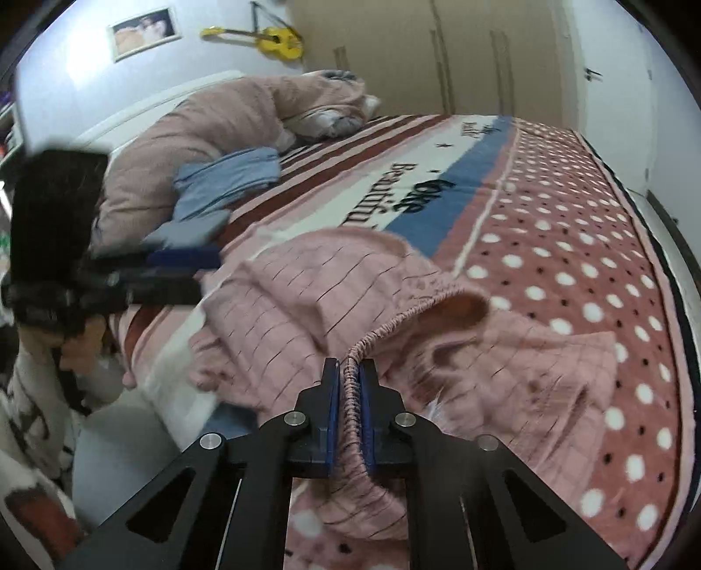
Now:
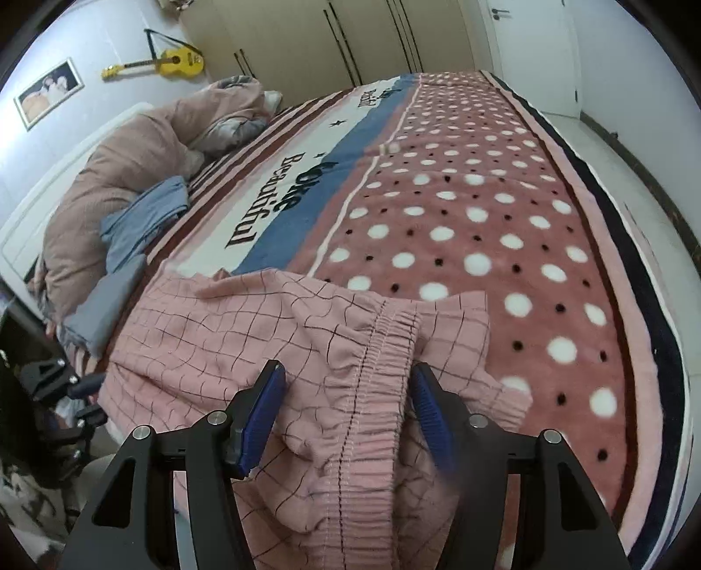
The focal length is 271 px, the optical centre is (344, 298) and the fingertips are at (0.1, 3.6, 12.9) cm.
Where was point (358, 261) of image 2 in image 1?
[496, 283]
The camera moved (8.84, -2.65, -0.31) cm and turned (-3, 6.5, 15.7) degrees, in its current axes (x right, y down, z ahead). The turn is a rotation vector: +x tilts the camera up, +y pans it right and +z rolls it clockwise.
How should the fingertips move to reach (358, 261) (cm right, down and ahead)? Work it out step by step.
Match in image 1: (496, 283)
Lens distortion: too large to triangulate
Depth by eye ≈ 22.8 cm
Right of the camera = (x - centre x) · depth / focal length = (358 - 344) · 22.8 / 271 = 1.2 cm
Down from the camera = (y - centre y) · depth / focal length = (261 - 298) · 22.8 / 271 = -3.1 cm
From the fingertips = (right, down, depth) - fingertips = (1.2, -3.1, 22.8) - (0.1, 3.6, 12.9) = (1.1, -6.7, 9.9) cm
Is that point where the fingertips would close? no
